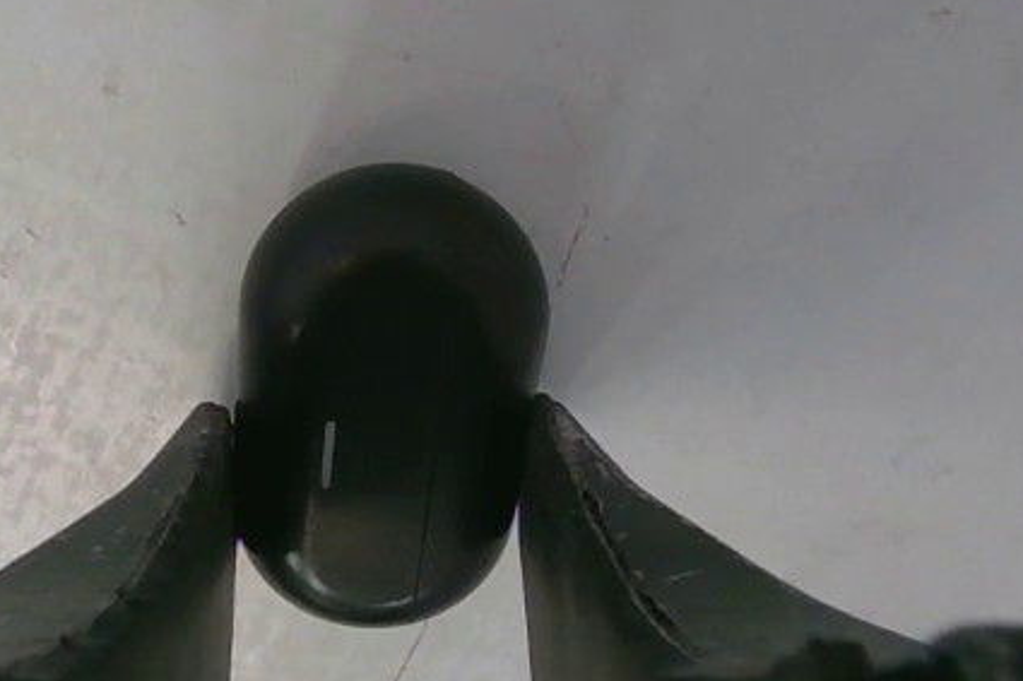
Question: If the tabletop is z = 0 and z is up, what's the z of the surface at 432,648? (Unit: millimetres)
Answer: approximately 0 mm

